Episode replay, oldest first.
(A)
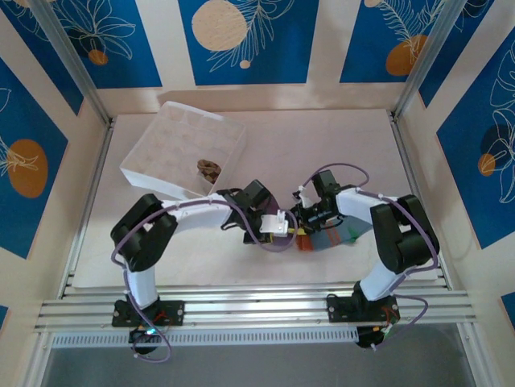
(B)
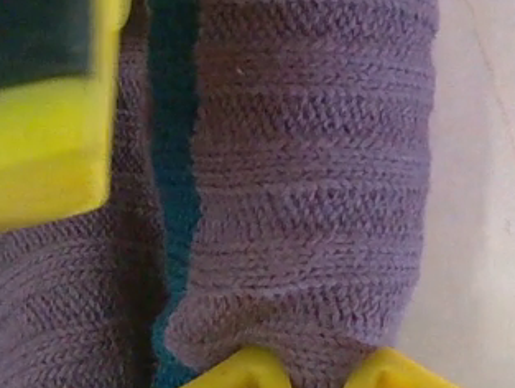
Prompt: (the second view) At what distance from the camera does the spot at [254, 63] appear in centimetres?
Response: 8.3 cm

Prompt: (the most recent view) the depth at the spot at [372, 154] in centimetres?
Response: 8.4 cm

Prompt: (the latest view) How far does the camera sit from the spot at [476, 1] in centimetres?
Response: 11.8 cm

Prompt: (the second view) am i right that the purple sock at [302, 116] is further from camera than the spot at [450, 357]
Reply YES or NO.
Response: NO

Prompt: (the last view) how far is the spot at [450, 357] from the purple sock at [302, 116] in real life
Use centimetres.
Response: 6.1 cm

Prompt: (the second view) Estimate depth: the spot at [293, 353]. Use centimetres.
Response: 8.5 cm

